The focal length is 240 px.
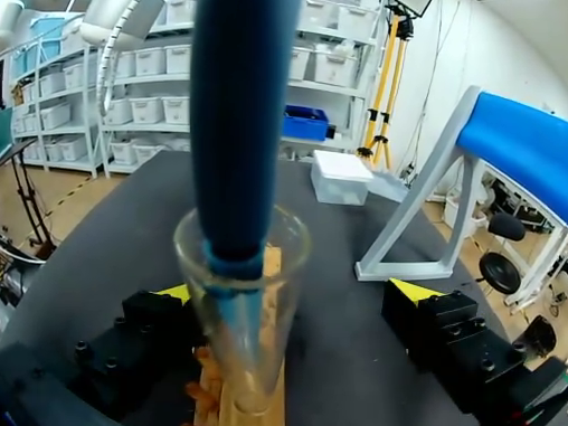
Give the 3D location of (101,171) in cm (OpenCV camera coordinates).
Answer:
(-204.6, -41.3, 200.8)

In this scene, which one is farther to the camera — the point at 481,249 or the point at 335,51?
the point at 481,249

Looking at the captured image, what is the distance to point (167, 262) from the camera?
287 millimetres

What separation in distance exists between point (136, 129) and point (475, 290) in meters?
2.258

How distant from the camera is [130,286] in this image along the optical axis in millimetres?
240

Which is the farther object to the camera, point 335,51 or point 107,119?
point 107,119

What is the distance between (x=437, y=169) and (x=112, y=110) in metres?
2.315

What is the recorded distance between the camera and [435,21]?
1412 mm

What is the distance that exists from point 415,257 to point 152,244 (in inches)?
16.27

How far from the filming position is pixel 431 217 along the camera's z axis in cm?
198.6

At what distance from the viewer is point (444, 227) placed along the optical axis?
6.077 ft

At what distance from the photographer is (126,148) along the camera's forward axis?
179.4 cm

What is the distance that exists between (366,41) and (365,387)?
1.796 m

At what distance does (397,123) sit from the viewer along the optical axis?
2.069 meters

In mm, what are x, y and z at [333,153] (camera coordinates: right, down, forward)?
(112, -135, 517)

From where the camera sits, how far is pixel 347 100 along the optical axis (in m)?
1.982

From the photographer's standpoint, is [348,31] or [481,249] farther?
[481,249]
